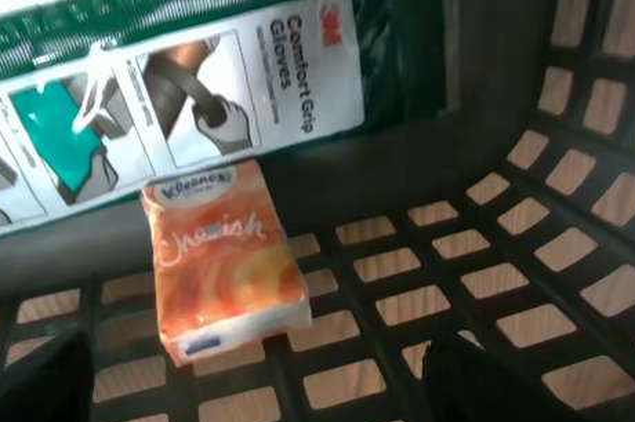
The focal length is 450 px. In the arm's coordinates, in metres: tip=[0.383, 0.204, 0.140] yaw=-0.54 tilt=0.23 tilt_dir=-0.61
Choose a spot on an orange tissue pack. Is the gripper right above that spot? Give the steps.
Orange tissue pack: at (224, 262)
Where the gripper would land: (195, 158)
Gap right in the picture ≈ 0.003 m
Gap up in the picture ≈ -0.019 m
Picture right, in the arm's axes = (cos(yaw), sin(yaw)) = (cos(-0.54), sin(-0.54)) = (0.858, -0.514)
Picture up, in the arm's axes = (-sin(yaw), cos(yaw)) = (0.514, 0.858)
Move = gap right · picture right + gap up · picture up = 0.003 · (0.858, -0.514) + (-0.019) · (0.514, 0.858) = (-0.007, -0.018) m
New position = tip + move = (0.383, 0.204) + (-0.007, -0.018) = (0.376, 0.186) m
Length of the move = √((-0.007)² + (-0.018)²) = 0.019 m
Lined up (within 0.02 m)? 0.019 < 0.02, so yes
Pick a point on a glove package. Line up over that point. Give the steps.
Glove package: at (89, 83)
Where the gripper would land: (195, 158)
Gap right in the picture ≈ -0.038 m
Gap up in the picture ≈ 0.034 m
Picture right, in the arm's axes = (cos(yaw), sin(yaw)) = (cos(-0.54), sin(-0.54)) = (0.858, -0.514)
Picture up, in the arm's axes = (-sin(yaw), cos(yaw)) = (0.514, 0.858)
Move = gap right · picture right + gap up · picture up = -0.038 · (0.858, -0.514) + 0.034 · (0.514, 0.858) = (-0.015, 0.049) m
New position = tip + move = (0.383, 0.204) + (-0.015, 0.049) = (0.368, 0.253) m
Length of the move = √((-0.015)² + 0.049²) = 0.051 m
Lined up before moving (within 0.02 m)? 0.051 ≥ 0.02, so no
